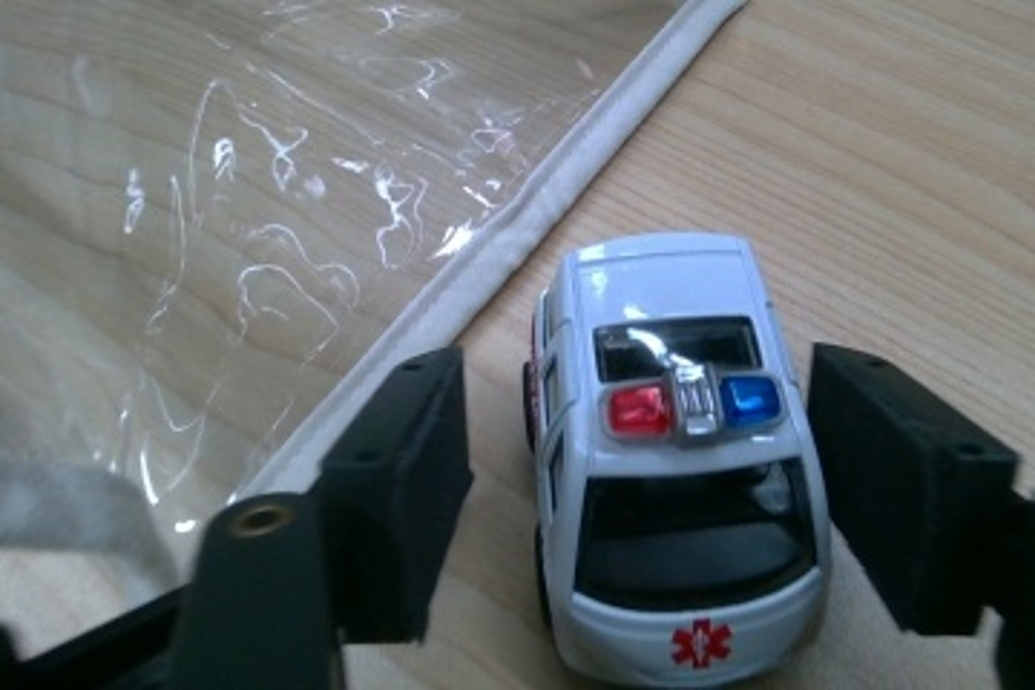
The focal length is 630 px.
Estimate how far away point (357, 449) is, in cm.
6.7
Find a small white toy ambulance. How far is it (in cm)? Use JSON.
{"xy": [682, 530], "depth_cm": 7.7}
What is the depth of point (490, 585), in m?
0.10
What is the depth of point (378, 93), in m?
0.16
